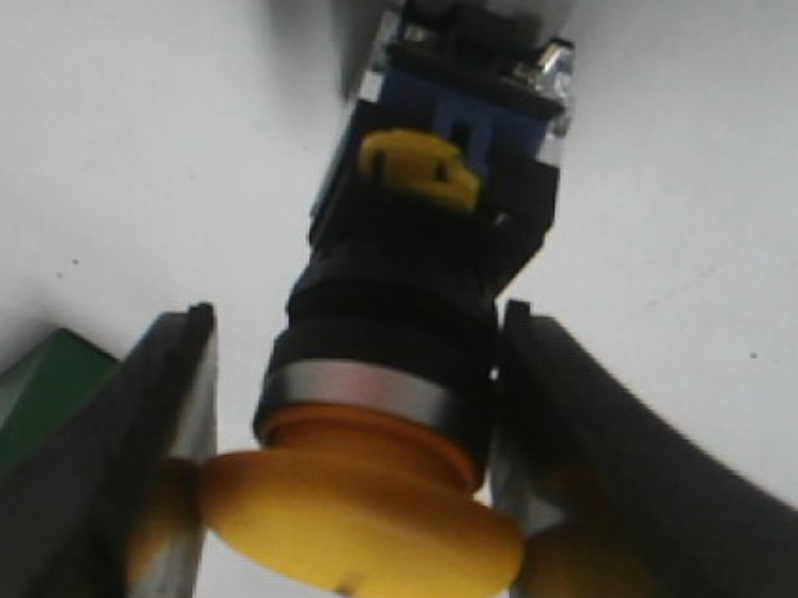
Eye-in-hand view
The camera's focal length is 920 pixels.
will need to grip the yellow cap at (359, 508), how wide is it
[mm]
21 millimeters
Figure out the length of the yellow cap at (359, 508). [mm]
34 millimeters
